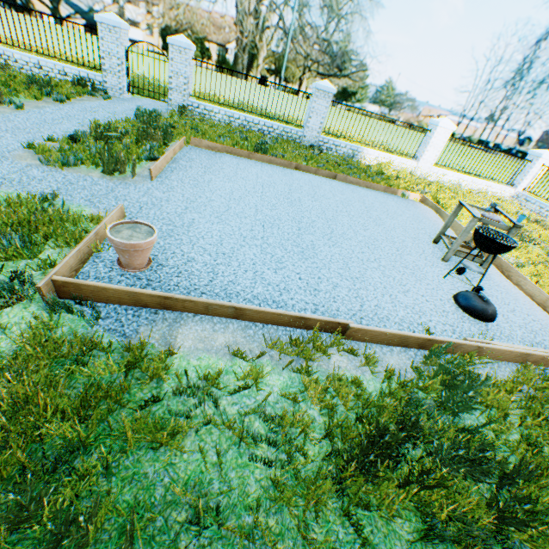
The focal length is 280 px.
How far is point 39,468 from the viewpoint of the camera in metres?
1.66

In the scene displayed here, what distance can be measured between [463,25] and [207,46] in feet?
148

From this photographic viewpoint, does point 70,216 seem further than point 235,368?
Yes

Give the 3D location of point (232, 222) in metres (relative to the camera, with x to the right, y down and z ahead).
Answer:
(-0.70, -0.87, 4.61)

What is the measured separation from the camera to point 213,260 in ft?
11.9

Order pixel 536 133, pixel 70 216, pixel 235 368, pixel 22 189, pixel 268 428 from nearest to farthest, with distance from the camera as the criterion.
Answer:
1. pixel 268 428
2. pixel 235 368
3. pixel 70 216
4. pixel 22 189
5. pixel 536 133

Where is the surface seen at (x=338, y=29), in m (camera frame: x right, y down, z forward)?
(11.90, -45.40, 51.06)

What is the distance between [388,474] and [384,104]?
68.8m

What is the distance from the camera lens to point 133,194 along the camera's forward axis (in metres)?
4.82

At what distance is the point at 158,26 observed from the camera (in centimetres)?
4938

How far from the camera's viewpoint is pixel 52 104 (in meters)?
8.02

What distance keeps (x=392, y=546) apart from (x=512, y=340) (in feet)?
11.3

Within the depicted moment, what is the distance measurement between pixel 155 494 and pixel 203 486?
0.31 meters

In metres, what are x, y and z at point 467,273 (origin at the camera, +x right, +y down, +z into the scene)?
(3.74, -0.03, 5.33)

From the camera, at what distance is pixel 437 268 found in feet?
16.9

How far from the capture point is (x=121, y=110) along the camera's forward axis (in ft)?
30.3

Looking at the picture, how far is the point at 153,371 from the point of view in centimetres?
229

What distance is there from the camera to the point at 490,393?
302 cm

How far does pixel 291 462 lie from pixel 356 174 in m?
9.49

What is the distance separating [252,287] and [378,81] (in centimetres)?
6711

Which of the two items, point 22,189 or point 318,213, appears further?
point 318,213

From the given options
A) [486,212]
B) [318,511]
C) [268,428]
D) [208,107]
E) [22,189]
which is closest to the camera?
[318,511]

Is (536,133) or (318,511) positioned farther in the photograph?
(536,133)
